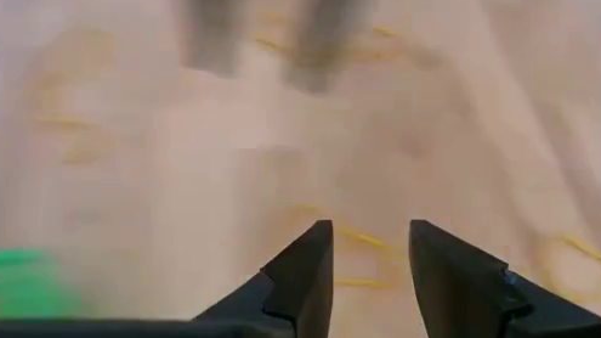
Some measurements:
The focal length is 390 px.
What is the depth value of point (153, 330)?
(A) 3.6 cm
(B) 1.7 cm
A
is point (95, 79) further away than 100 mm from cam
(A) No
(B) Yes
B
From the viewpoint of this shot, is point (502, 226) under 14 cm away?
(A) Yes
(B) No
B
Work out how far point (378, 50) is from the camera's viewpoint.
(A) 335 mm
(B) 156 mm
A
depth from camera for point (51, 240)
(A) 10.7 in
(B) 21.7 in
A
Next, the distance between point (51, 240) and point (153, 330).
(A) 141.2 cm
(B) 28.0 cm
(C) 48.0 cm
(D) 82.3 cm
B
